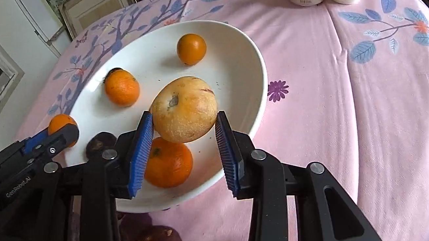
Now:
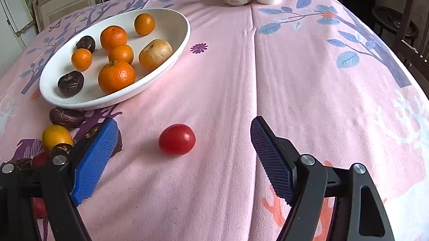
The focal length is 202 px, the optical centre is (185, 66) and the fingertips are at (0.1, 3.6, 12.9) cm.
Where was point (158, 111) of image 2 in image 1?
[229, 206]
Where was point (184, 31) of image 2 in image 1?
[255, 65]
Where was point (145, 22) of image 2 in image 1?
[192, 48]
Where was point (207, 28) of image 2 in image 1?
[280, 50]
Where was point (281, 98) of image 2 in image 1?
[386, 183]
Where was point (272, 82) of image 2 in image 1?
[376, 157]
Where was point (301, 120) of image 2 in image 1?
[400, 212]
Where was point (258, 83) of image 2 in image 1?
[361, 158]
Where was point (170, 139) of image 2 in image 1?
out of view
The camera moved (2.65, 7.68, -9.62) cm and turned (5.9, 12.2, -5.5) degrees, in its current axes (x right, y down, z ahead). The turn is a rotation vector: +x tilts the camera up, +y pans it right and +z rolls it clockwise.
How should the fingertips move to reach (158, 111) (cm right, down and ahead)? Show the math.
In image 1: (229, 206)
Lens distortion: too large to triangulate
Estimated depth ≈ 21.6 cm
Right of the camera ≈ -2.9 cm
Down from the camera ≈ 5.0 cm
From the fingertips = (right, down, depth) - fingertips = (-2.9, 5.0, 21.6) - (0.1, 3.6, 12.9) = (-3.0, 1.4, 8.7) cm
Would the fingertips close on that exact spot? no
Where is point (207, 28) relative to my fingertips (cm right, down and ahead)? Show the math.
In image 1: (280, 50)
Lens distortion: small
With the camera's turn undone = (280, 50) rotated by (-5.9, -12.2, 5.5) degrees = (232, 78)
Parallax in y = 78 - 28 = 50 px
Pixels from centre = 78 - 66 = 12 px
Depth = (focal length × move down - pixels from centre × move ahead) / parallax = (202 × 7.68 - 12 × (-9.62)) / 50 = (1551.36 - (-115.44)) / 50 = 1666.8 / 50 = 33.3 cm
Right of the camera ≈ 3.8 cm
Down from the camera ≈ -6.3 cm
From the fingertips = (right, down, depth) - fingertips = (3.8, -6.3, 33.3) - (0.1, 3.6, 12.9) = (3.7, -9.9, 20.4) cm
Would the fingertips close on that exact spot? no
